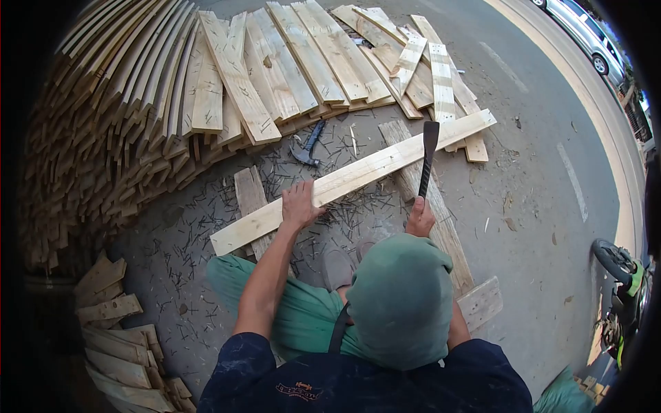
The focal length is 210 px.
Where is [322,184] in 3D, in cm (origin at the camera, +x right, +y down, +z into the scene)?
(-5.1, -6.5, 61.0)

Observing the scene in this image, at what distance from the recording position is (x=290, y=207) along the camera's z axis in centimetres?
56.1

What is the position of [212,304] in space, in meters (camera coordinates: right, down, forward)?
(-0.499, 0.379, 0.654)

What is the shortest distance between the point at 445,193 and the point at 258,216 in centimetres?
66.5

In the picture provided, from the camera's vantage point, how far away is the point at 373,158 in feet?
2.081

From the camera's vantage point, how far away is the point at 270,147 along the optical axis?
75.6 cm

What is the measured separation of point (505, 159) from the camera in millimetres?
778

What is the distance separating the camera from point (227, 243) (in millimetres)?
569

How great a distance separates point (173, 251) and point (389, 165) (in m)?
0.938

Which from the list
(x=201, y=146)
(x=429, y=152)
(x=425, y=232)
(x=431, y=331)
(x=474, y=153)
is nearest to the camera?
(x=431, y=331)

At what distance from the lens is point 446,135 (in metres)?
0.661

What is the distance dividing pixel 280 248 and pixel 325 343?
0.236 metres

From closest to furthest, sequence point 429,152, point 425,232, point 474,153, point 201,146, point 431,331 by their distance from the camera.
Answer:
point 431,331 < point 429,152 < point 425,232 < point 201,146 < point 474,153

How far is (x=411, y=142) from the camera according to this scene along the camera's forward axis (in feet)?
2.052

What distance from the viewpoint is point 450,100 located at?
0.720 meters

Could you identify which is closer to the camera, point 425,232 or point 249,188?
point 425,232

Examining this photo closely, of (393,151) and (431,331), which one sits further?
(393,151)

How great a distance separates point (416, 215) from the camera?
46.0 cm

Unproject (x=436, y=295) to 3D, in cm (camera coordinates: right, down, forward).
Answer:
(8.7, 7.9, 16.4)

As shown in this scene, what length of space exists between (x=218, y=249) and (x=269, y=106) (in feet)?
1.691

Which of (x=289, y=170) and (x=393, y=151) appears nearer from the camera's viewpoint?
(x=393, y=151)

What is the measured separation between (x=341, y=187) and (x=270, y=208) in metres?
0.217

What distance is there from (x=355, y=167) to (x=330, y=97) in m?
0.303
